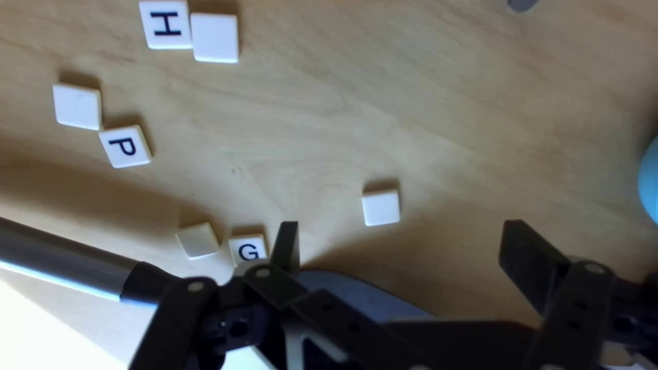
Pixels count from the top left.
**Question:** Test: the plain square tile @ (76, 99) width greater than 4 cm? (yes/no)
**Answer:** No.

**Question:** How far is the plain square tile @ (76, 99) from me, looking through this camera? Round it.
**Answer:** 17 cm.

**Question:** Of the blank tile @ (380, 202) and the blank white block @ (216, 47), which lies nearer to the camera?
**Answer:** The blank white block.

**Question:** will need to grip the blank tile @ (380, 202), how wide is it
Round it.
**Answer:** 2 cm.

